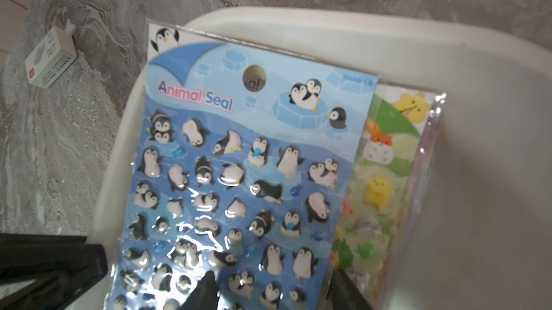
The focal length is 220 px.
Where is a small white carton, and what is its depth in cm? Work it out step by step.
Pixel: (51, 57)
Edge pixels: (30, 83), (70, 35)
Size in the image = sqrt((70 - 30)^2 + (83 - 35)^2) = 62 px
Actual size: about 6.5 cm
Depth = focal length * actual size / size in the image = 220 * 6.5 / 62 = 23.1 cm
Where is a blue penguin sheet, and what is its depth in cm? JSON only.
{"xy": [239, 167], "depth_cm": 9.0}
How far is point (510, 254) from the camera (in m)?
0.10
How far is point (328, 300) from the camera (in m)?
0.09
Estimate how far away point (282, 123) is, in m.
0.09
